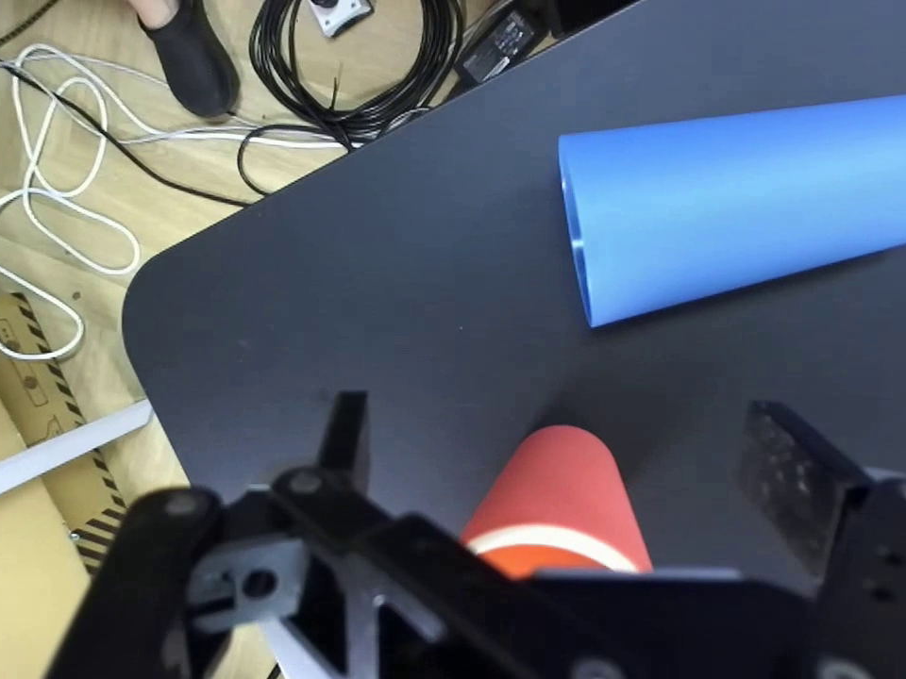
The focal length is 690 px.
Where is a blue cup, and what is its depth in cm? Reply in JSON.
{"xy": [765, 207], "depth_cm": 27.9}
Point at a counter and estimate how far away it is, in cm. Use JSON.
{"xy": [387, 310], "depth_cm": 39.7}
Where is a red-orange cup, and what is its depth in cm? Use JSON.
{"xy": [556, 490], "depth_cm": 27.2}
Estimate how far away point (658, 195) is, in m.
0.278
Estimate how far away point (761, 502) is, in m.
0.151
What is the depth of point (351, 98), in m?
1.134
